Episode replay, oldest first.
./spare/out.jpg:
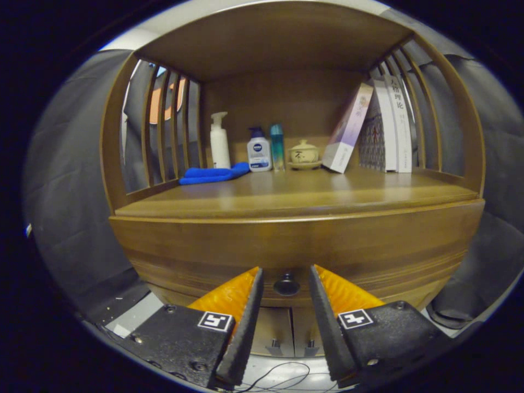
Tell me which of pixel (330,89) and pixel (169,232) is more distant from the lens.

pixel (330,89)

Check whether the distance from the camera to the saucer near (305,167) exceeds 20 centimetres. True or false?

True.

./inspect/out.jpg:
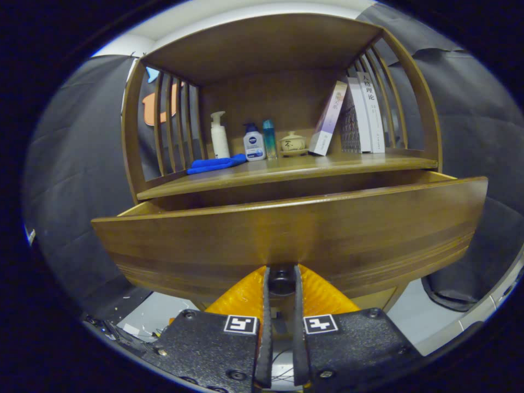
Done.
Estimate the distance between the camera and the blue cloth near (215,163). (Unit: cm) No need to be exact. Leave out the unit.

45

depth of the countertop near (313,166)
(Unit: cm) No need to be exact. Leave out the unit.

23

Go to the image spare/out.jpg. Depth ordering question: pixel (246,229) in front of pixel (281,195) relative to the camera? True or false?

True.

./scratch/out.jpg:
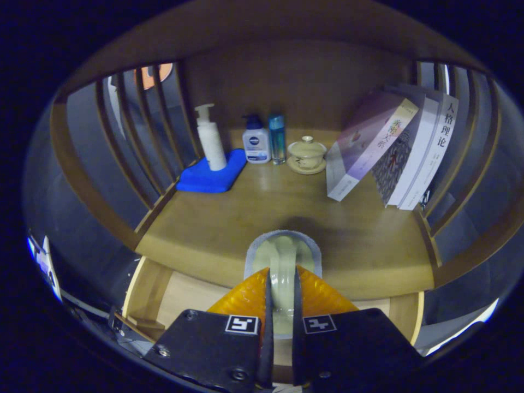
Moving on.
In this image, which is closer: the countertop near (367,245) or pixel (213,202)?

countertop near (367,245)

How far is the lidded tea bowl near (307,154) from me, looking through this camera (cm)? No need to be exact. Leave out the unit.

34

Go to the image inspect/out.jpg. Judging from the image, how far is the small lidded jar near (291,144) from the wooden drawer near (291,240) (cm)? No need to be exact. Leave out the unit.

40

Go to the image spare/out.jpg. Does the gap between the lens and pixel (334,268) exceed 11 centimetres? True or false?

True.

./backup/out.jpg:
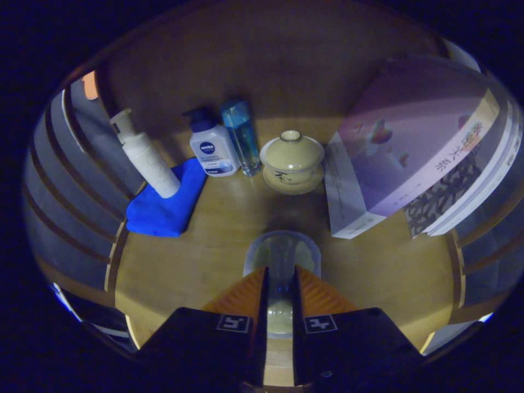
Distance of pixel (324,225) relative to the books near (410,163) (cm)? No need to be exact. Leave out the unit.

14

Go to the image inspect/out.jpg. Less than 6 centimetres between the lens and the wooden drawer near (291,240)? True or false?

False.

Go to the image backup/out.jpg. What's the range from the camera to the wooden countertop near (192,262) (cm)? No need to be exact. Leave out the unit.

20

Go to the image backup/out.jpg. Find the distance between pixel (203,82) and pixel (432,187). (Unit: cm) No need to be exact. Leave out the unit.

32

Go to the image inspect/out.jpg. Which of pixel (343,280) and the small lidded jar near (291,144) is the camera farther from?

small lidded jar near (291,144)

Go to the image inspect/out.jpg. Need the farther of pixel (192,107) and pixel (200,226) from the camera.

pixel (192,107)

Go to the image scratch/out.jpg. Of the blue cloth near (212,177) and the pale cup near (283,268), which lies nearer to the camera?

pale cup

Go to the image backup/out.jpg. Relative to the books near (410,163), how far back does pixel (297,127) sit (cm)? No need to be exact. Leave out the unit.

14

